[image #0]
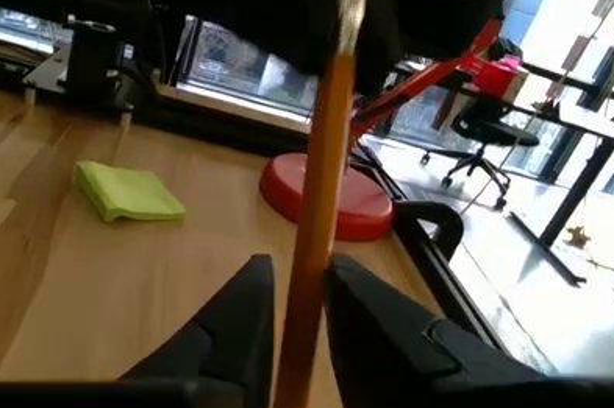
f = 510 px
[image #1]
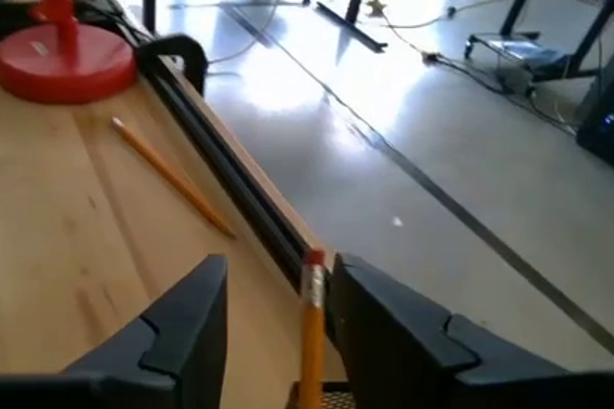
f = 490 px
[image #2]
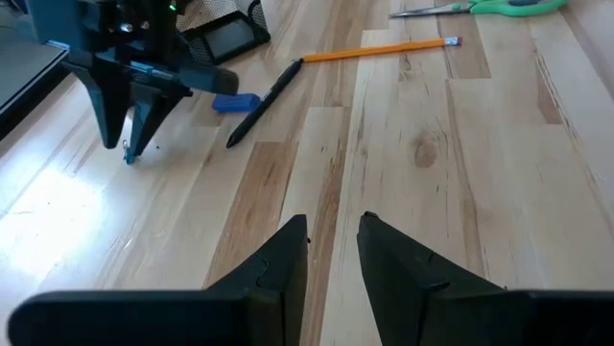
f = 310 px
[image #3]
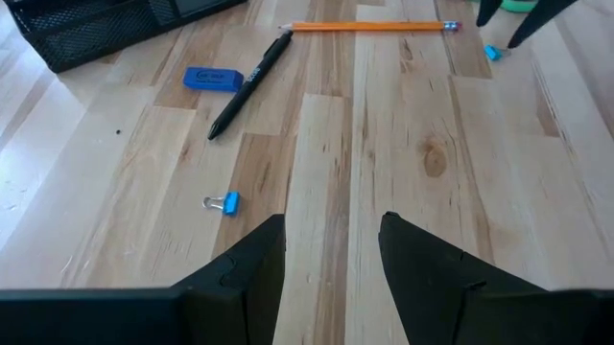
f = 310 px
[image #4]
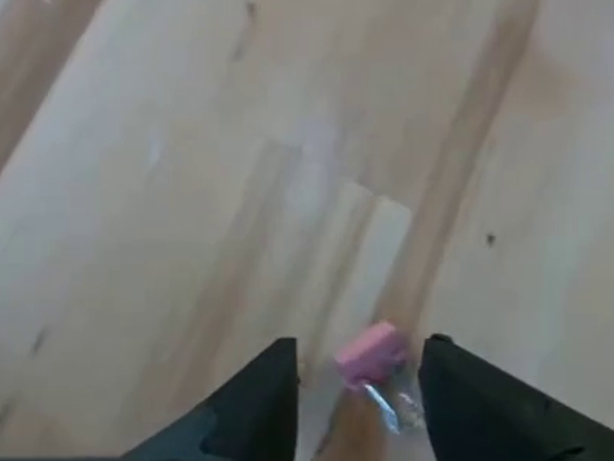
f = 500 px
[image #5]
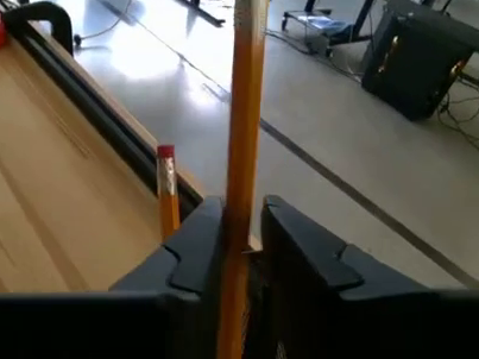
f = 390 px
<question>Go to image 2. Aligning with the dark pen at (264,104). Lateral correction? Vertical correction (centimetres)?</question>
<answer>You point straight at the dark pen at (264,104) after moving 5.7 centimeters to the left and 1.6 centimeters up.</answer>
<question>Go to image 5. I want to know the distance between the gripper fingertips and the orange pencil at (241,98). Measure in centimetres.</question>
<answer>The distance from the fingertips to the orange pencil at (241,98) is 3.4 centimeters.</answer>
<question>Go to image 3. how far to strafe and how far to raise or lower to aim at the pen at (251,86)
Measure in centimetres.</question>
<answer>Pointing the fingers straight at the pen at (251,86) calls for a shift of 6.0 centimeters to the left and 3.7 centimeters up.</answer>
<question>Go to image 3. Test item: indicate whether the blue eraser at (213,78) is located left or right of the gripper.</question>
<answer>Measured against the claw, the blue eraser at (213,78) lies left.</answer>
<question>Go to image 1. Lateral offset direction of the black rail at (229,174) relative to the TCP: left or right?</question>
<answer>Relative to the end effector, the black rail at (229,174) falls on the left.</answer>
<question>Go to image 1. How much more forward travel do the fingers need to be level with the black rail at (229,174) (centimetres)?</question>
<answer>For the fingertips to be even with the black rail at (229,174), the arm must advance 29.8 centimeters.</answer>
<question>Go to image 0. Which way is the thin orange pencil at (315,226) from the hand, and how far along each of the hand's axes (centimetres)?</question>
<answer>To bring the fingertips to the thin orange pencil at (315,226), the gripper must move 0.1 centimeters to the right, 1.3 centimeters up and 0.2 centimeters back.</answer>
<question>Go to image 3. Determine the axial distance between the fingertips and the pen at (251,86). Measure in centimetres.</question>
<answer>Projected onto the approach axis, the distance from the fingertips to the pen at (251,86) comes to 17.8 centimeters.</answer>
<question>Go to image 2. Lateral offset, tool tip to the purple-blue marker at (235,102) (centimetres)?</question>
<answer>Measured sideways from the fingers, the position of the purple-blue marker at (235,102) is 8.7 centimeters to the left.</answer>
